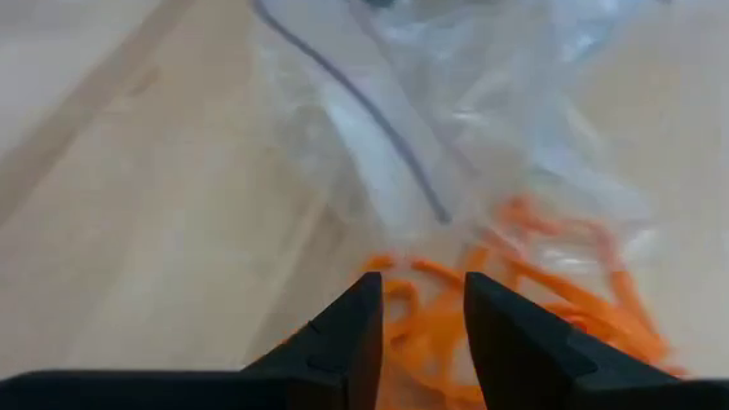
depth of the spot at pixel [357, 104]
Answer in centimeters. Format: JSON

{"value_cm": 17.9}

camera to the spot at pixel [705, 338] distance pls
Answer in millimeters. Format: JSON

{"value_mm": 151}

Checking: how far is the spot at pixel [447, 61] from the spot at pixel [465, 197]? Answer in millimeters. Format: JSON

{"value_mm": 70}

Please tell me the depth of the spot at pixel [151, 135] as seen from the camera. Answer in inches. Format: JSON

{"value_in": 6.4}

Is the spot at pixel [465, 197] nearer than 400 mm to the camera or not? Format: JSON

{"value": true}

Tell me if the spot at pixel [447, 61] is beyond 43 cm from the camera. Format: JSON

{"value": false}

